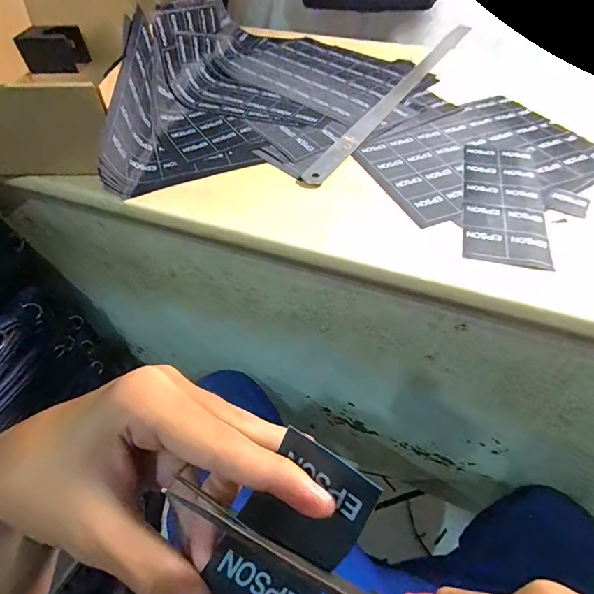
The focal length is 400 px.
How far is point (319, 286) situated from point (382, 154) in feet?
0.602

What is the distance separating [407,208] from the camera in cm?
42.3

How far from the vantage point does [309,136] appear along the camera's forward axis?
1.677ft

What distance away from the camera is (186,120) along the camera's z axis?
0.548 meters

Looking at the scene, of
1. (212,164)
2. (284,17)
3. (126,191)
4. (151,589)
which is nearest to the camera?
(151,589)

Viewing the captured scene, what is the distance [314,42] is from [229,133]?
34.9cm

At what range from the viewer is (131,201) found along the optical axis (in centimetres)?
44.8

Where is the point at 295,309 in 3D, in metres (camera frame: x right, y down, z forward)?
(-0.001, 0.016, 0.505)

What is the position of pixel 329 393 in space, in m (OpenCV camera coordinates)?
(0.053, 0.158, 0.662)

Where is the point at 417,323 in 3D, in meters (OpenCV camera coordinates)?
(0.129, 0.028, 0.432)

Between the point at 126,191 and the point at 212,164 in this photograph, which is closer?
the point at 126,191

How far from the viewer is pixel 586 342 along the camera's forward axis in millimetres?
359

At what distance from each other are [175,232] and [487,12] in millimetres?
748

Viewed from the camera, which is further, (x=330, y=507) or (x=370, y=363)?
(x=370, y=363)

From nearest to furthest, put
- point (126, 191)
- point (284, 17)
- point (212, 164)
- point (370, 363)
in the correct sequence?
point (126, 191)
point (212, 164)
point (370, 363)
point (284, 17)

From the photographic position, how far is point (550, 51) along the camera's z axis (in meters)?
0.774

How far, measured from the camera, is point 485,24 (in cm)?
77.3

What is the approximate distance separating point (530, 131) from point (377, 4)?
0.440 m

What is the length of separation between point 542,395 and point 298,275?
30.0cm

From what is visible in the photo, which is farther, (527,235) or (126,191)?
(126,191)

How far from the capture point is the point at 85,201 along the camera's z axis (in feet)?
1.531

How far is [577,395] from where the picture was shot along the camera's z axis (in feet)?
1.400

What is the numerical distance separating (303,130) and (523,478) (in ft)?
1.969
